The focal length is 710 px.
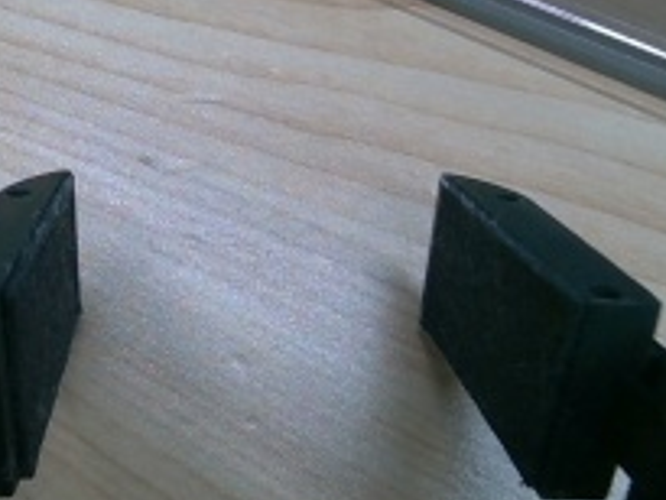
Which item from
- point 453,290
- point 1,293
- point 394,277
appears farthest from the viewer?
point 394,277

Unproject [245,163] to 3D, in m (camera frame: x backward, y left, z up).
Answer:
(-0.119, 0.015, 0.015)

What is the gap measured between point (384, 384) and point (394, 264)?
0.019 metres

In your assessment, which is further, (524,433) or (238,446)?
(238,446)

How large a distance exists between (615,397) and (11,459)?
5.8 centimetres

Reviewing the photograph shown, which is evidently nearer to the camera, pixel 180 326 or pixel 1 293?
pixel 1 293

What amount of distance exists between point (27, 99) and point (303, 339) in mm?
64

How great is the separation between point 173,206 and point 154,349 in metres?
0.024

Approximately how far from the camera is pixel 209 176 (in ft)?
0.381

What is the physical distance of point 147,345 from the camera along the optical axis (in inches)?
4.02

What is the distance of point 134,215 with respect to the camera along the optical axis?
0.363 ft

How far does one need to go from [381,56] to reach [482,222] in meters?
0.059

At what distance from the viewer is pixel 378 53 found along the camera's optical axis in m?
0.134

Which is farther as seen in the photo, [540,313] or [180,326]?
[180,326]

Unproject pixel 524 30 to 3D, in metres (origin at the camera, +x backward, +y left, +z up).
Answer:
(-0.141, -0.036, 0.042)

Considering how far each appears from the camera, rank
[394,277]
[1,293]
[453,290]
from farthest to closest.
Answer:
1. [394,277]
2. [453,290]
3. [1,293]

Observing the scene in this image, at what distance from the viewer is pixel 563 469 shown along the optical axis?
0.076 m

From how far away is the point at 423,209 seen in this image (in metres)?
0.120

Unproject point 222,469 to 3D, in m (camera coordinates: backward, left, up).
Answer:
(-0.097, 0.015, -0.030)

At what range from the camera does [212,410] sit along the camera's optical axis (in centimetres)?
10.0

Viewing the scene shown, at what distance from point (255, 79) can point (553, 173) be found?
0.054m

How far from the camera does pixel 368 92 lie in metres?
0.130

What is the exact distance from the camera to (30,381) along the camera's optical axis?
0.067m
